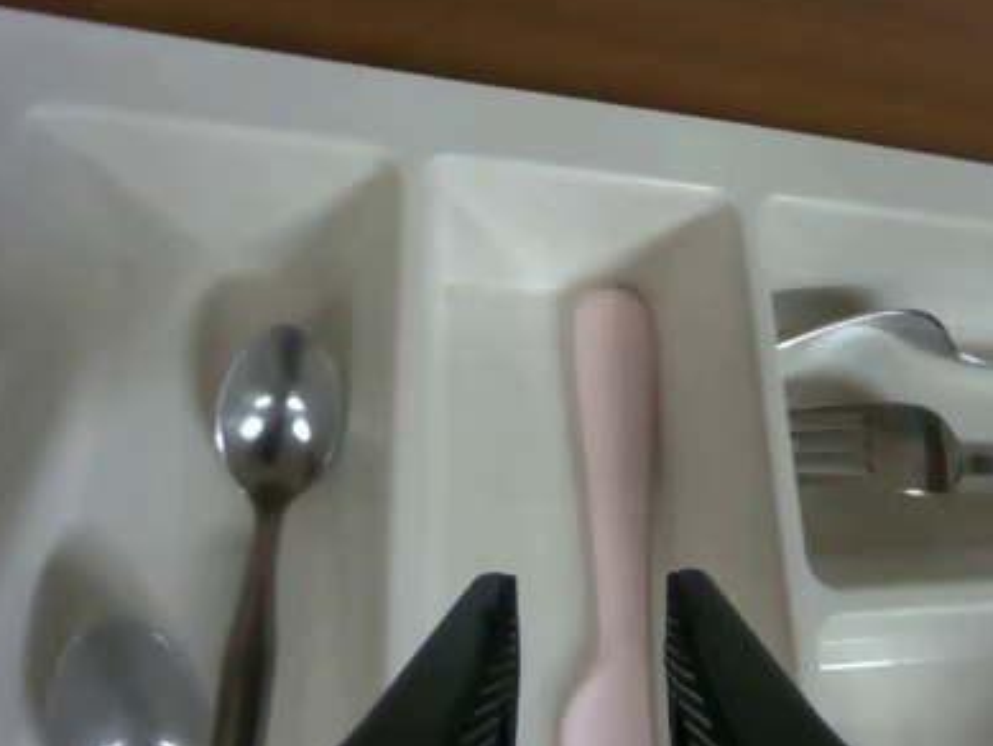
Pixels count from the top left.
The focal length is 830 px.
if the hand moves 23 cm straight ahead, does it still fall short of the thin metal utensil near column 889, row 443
no

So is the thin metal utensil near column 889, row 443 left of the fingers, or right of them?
right

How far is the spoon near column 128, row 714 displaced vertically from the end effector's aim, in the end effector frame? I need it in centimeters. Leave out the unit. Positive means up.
-6.0

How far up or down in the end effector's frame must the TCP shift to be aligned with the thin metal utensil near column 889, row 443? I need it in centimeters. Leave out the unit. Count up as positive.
-6.1

